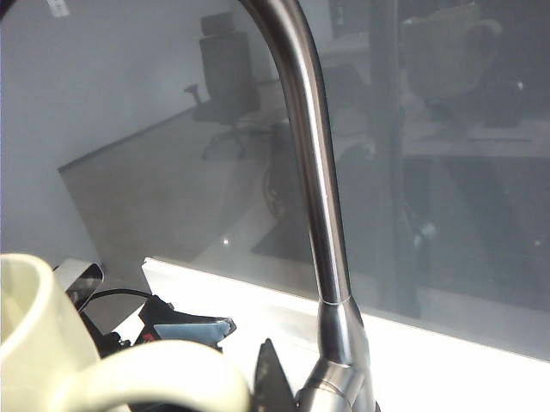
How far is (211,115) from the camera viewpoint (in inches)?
14.68

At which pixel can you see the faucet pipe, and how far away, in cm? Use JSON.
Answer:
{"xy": [313, 188], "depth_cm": 25.1}

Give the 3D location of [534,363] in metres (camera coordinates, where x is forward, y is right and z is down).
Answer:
(0.315, 0.205, 0.128)

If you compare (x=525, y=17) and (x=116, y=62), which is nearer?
(x=525, y=17)

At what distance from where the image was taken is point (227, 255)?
463 millimetres

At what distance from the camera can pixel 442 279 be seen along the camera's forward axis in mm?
332

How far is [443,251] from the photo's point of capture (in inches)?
12.54

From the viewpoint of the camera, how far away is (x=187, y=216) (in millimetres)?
464

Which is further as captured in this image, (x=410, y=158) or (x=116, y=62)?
(x=116, y=62)

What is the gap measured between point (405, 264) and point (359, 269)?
1.79 inches

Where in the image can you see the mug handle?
(154, 366)

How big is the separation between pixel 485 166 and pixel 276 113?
0.166m

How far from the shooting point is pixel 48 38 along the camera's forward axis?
441mm

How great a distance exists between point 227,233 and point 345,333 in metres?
0.193

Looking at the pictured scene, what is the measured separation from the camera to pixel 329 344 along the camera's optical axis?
30.7cm

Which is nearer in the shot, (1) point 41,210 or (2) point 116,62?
(2) point 116,62

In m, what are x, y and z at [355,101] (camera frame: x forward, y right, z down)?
(0.294, 0.057, -0.078)

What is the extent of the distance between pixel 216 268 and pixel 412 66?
1.072ft

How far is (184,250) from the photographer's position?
501mm
